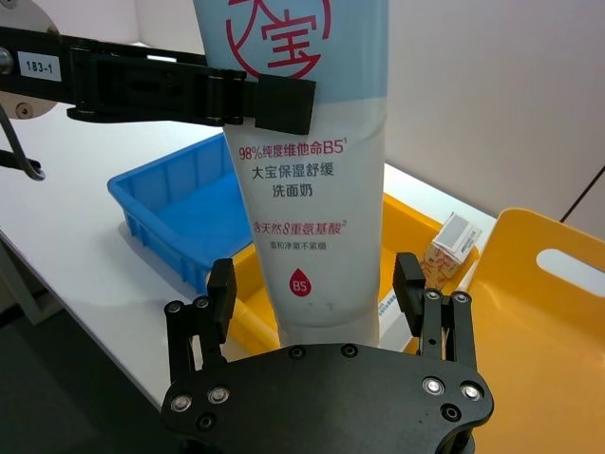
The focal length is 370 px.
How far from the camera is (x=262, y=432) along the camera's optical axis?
100mm

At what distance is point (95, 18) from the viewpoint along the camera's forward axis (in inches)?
31.43

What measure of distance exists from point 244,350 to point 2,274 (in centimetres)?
84.4

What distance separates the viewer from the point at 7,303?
98.8cm

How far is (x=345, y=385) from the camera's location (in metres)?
0.11

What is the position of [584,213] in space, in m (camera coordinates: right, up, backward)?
(0.368, 0.018, -0.480)

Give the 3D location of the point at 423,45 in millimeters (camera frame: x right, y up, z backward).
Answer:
(162, 244, -495)

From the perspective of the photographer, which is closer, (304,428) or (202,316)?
(304,428)

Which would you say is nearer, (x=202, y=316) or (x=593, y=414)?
(x=202, y=316)

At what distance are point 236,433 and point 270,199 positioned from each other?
0.08 m

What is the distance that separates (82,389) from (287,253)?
1.01m

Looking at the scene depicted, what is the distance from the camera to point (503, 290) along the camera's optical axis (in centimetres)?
42.9

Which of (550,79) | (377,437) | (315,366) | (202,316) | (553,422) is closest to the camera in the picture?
(377,437)

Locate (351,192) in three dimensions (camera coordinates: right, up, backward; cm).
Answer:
(1.8, 1.2, -13.3)

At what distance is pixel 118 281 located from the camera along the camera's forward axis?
15.67 inches

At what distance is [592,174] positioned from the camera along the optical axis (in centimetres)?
45.0

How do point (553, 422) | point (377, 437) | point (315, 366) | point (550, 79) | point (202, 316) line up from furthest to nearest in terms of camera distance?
1. point (550, 79)
2. point (553, 422)
3. point (202, 316)
4. point (315, 366)
5. point (377, 437)

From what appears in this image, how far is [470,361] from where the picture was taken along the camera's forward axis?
0.13 metres

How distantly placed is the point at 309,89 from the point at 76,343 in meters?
1.11

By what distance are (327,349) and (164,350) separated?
0.28 metres

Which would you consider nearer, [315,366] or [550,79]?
[315,366]

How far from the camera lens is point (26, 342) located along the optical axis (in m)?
0.96

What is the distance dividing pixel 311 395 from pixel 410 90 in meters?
0.52
